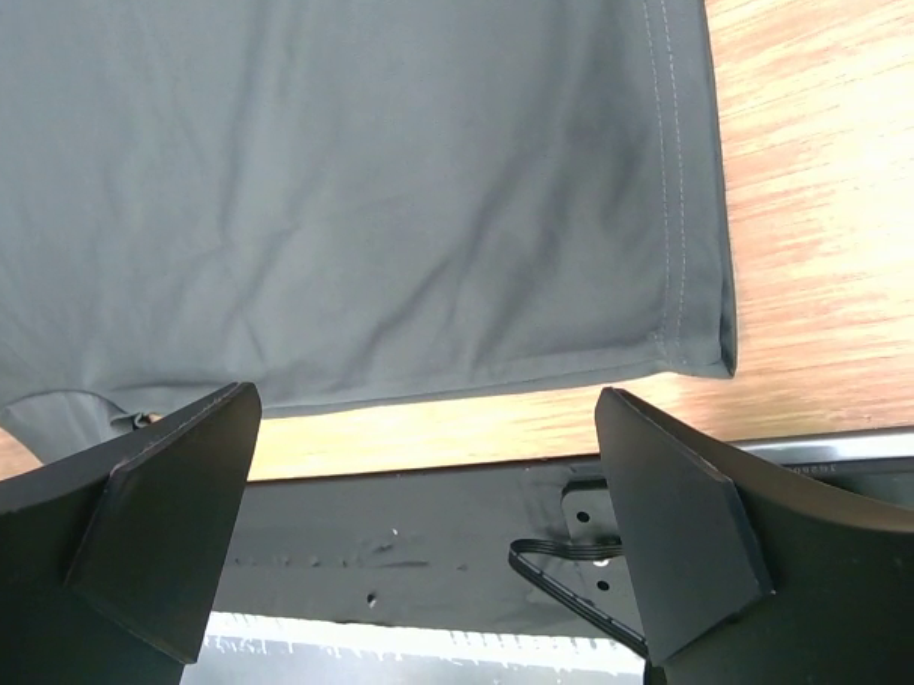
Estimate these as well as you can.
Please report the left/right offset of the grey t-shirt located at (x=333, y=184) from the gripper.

Should be 47 mm to the left.

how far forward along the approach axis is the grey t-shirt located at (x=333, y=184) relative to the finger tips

155 mm forward.

